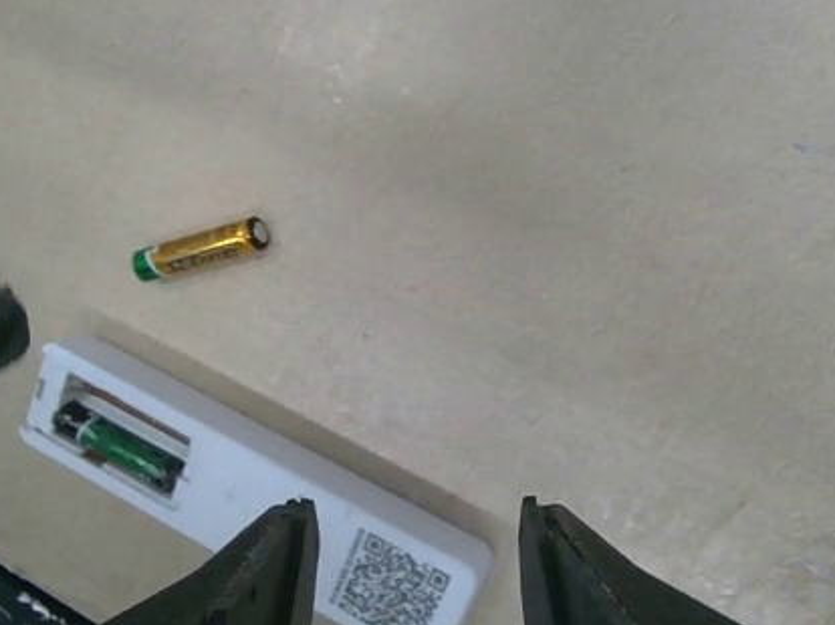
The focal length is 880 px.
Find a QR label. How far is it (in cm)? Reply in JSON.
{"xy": [392, 587], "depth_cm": 23.7}
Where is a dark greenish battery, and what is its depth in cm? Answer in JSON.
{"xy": [126, 452], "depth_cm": 26.1}
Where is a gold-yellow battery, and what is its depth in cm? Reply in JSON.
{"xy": [239, 240], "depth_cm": 25.1}
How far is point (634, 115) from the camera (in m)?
0.222
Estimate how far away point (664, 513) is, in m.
0.233
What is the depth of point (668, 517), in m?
0.233
